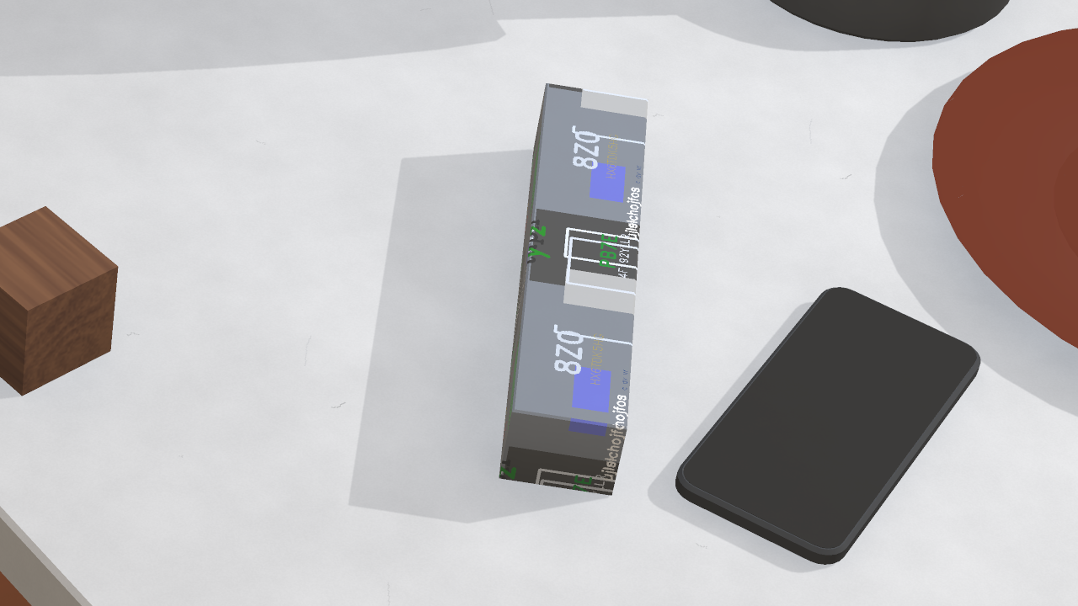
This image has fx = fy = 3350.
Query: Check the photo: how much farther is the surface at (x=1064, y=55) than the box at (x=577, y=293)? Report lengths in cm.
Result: roughly 21 centimeters
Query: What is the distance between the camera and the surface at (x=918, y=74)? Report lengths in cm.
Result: roughly 149 centimeters
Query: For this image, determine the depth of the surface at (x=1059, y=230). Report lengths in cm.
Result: roughly 141 centimeters
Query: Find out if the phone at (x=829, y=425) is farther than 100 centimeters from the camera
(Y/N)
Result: Y
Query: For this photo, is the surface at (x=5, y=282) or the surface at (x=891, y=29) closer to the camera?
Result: the surface at (x=5, y=282)
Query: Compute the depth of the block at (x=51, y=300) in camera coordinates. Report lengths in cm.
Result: roughly 123 centimeters
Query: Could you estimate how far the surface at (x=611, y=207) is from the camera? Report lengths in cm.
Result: roughly 133 centimeters
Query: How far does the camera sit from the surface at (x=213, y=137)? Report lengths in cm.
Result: roughly 138 centimeters
